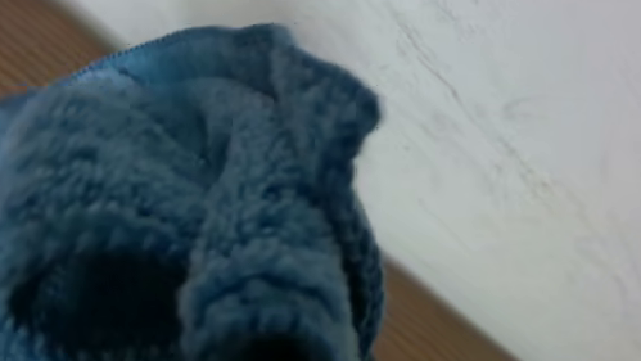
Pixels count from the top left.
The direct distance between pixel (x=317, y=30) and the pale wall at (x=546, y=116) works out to 139 millimetres.
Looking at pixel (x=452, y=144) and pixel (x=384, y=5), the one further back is pixel (x=452, y=144).
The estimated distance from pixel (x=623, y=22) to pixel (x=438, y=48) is 82 millimetres.
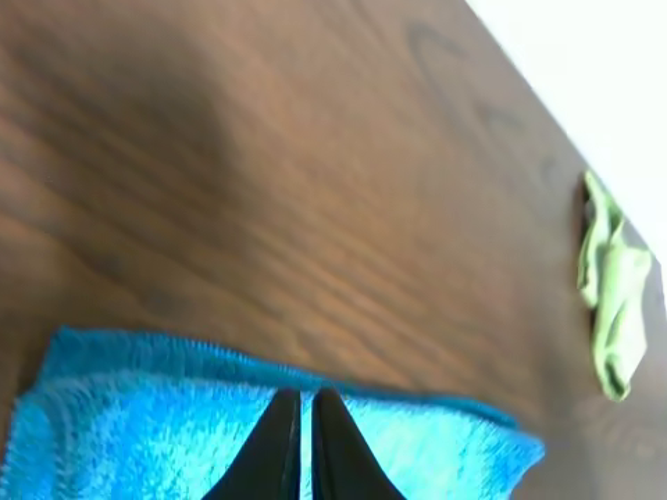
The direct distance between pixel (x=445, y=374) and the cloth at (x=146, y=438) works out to 212 millimetres.
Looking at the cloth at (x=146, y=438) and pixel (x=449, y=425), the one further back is pixel (x=449, y=425).
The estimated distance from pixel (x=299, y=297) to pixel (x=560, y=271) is 382 millimetres.
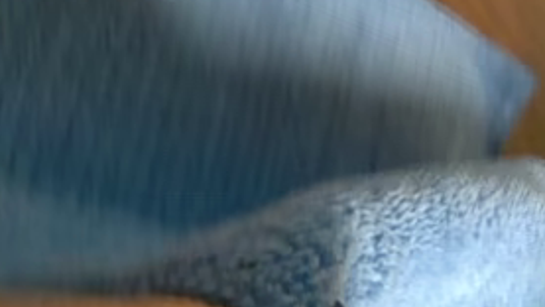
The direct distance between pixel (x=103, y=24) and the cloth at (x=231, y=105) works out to 54 millimetres.
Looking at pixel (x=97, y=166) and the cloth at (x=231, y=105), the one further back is the cloth at (x=231, y=105).
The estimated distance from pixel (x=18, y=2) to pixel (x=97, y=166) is 49 millimetres.
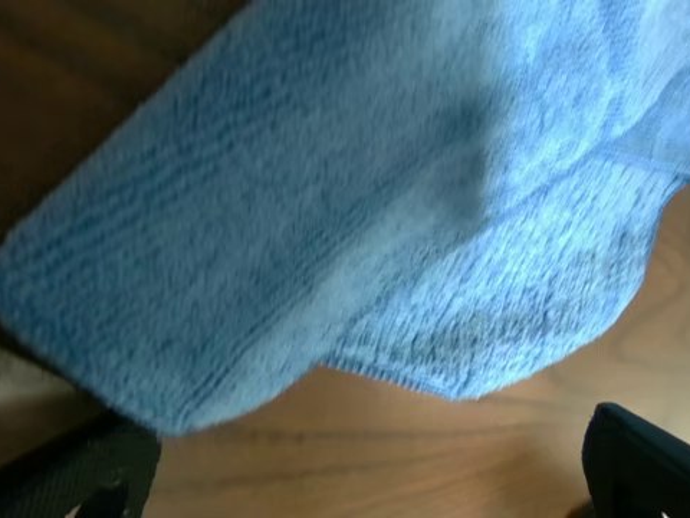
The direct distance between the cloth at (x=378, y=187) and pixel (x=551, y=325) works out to 119 millimetres.
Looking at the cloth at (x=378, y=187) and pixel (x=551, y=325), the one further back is pixel (x=551, y=325).
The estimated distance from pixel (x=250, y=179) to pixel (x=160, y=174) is 16 millimetres.
